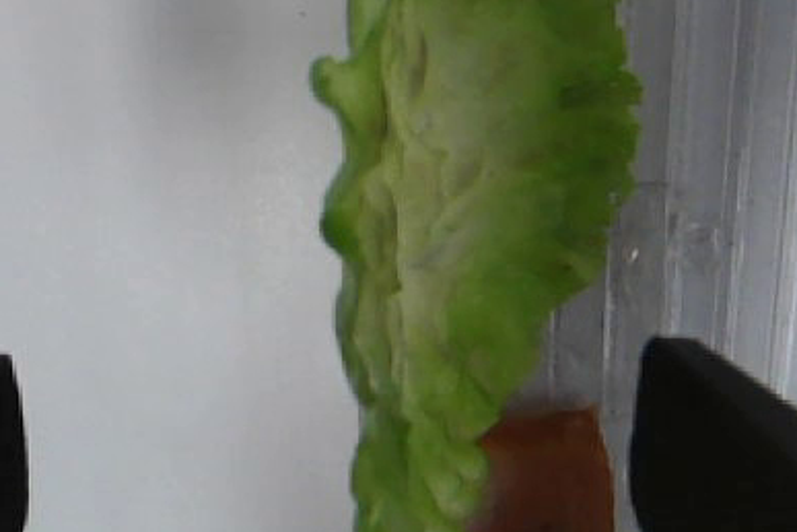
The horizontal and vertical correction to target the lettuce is 31 millimeters right and 16 millimeters up.
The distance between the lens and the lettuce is 187 millimeters.
